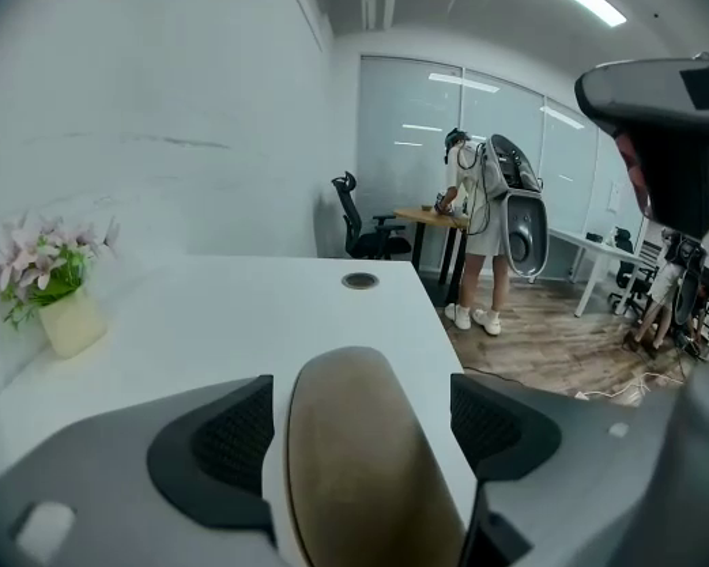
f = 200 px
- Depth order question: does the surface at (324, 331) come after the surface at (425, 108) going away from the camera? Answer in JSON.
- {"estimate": false}
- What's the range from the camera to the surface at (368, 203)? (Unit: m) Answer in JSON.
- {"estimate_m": 2.02}
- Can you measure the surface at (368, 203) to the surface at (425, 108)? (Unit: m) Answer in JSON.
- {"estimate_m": 1.13}
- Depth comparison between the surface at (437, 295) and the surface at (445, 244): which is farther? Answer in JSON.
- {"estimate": "surface at (445, 244)"}
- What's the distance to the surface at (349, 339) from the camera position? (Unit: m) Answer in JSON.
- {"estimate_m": 0.23}
